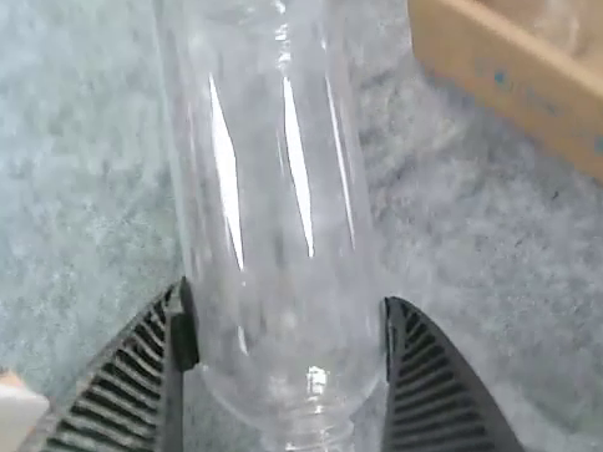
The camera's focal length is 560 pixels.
Point <557, 431> — depth (centimetres)?

19.9 cm

Say the depth of point <29, 245>. In centimetres, please.

29.4 cm

Not the pixel distance, the real one: how far is point <432, 304> from point <29, 245> (centimetres)?

20.7 cm

Please compare point <28, 42> and point <497, 306> and say which is nearer to the camera.

point <497, 306>

